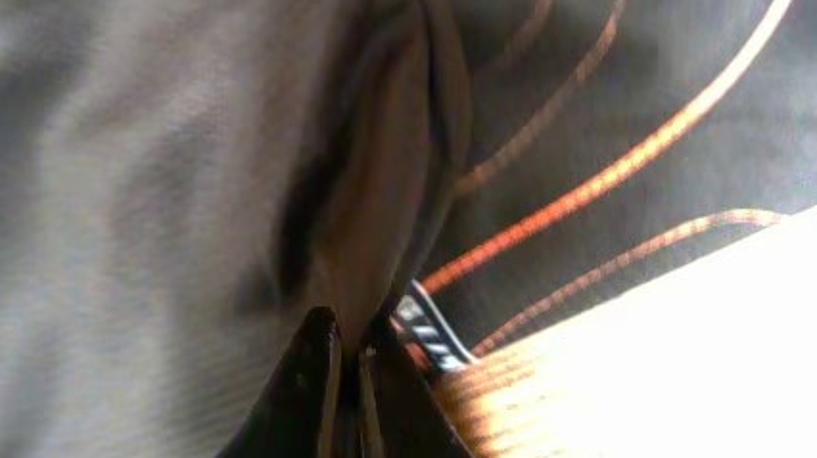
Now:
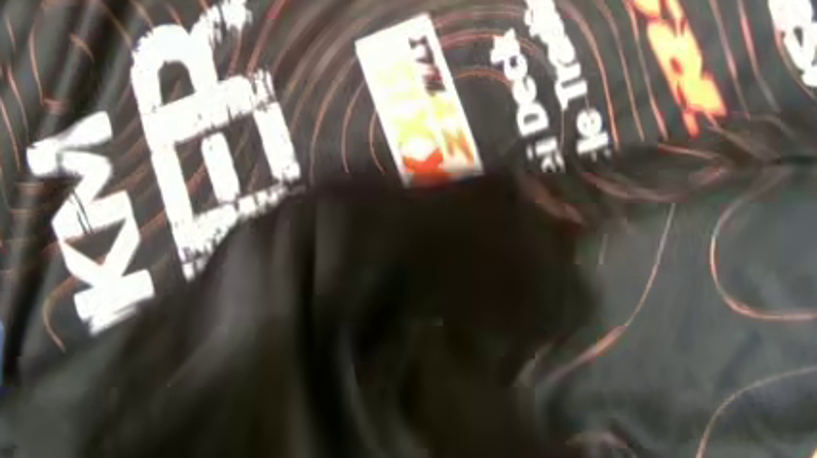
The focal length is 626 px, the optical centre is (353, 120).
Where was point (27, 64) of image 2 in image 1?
out of view
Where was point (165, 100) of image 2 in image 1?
out of view
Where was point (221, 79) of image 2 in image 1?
out of view
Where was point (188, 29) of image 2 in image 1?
out of view
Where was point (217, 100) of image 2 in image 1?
out of view
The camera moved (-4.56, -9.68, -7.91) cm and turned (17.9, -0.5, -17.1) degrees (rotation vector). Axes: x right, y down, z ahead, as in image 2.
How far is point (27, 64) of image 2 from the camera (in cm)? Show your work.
Match in image 1: out of view, so can't triangulate
Depth: about 24.1 cm
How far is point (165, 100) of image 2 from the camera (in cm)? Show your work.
Match in image 1: out of view, so can't triangulate
Depth: about 22.3 cm
